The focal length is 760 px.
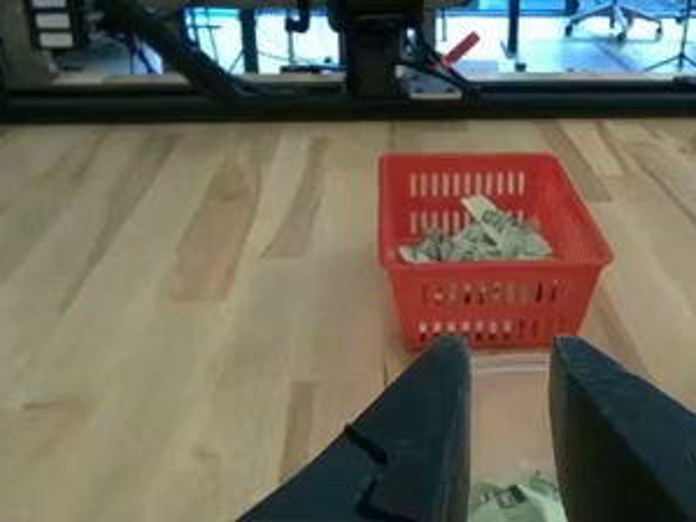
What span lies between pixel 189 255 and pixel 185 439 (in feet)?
0.581

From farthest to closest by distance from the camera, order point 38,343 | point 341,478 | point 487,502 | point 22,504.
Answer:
1. point 38,343
2. point 22,504
3. point 487,502
4. point 341,478

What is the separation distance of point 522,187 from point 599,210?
0.285 ft

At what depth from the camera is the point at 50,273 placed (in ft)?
1.581

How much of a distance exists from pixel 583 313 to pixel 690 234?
17.4cm

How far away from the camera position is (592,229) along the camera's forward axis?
1.249 ft

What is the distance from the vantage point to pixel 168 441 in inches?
13.39

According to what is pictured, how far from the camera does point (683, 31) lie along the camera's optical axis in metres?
4.045

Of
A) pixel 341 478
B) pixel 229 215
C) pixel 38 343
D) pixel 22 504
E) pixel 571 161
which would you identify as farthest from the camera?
pixel 571 161

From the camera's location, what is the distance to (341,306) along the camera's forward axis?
0.434 meters

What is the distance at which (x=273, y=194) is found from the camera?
582 millimetres

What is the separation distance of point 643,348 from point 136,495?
24.8 cm

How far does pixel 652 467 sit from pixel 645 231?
0.469 m

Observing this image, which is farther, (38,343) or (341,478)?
(38,343)

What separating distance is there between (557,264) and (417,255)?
11.7 centimetres

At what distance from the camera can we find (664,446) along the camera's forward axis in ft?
0.228

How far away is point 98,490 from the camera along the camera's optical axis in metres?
0.317

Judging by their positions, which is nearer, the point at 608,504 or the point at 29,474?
the point at 608,504

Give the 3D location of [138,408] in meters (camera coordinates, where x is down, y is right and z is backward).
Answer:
(0.067, -0.093, -0.361)

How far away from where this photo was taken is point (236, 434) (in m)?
0.342

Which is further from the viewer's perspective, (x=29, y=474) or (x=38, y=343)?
(x=38, y=343)

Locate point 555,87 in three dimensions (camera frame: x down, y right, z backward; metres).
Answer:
(-0.183, 0.219, -0.778)

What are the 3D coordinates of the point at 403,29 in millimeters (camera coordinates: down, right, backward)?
(-216, 53, -705)
